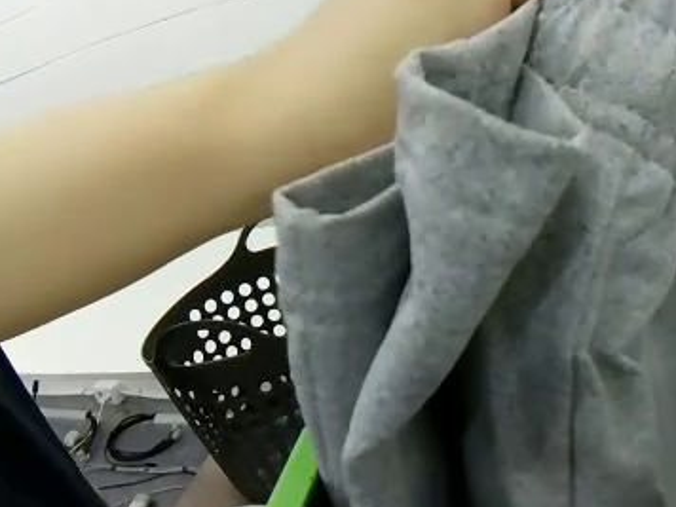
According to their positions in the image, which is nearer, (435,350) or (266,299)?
(435,350)

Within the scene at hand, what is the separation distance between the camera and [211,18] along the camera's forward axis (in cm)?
183.0

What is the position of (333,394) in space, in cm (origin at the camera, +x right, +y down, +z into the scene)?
(-0.1, 2.4, 11.7)

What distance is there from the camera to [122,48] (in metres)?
1.949

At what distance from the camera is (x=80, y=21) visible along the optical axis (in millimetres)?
1960

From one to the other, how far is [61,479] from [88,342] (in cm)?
59.6

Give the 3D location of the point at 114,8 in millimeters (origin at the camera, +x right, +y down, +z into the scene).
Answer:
(-686, -720, 1909)

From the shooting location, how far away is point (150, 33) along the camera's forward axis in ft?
6.239

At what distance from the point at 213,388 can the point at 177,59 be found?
152.1 centimetres

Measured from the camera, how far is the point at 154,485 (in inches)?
78.69

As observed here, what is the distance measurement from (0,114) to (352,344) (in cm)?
243.6

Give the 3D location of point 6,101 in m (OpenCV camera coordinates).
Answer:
(-1.158, -0.500, 2.158)

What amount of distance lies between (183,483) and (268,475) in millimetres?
1472

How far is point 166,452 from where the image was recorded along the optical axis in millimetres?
2103

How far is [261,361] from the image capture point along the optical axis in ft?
1.904

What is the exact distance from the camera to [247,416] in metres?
0.609

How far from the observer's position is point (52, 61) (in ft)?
6.699

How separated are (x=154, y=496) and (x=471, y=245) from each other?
2.085 metres

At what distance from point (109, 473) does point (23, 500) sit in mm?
1642
